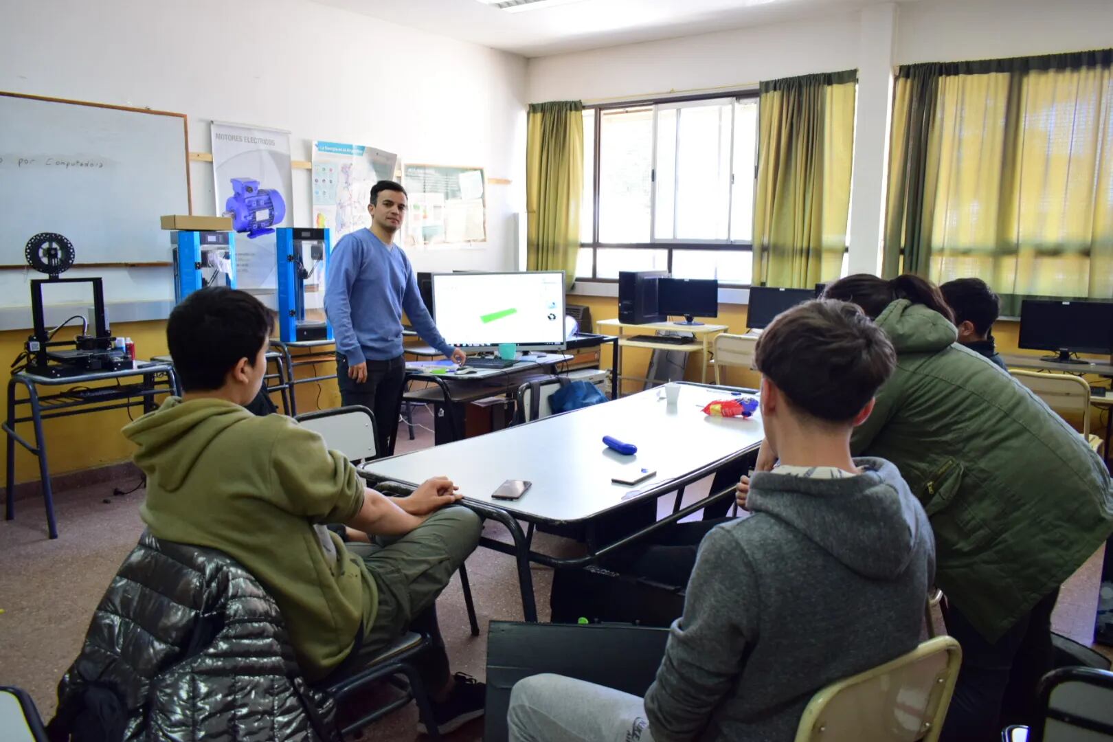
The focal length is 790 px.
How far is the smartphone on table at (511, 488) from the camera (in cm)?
201.2
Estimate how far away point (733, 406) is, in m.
3.023
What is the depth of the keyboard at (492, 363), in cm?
416.4
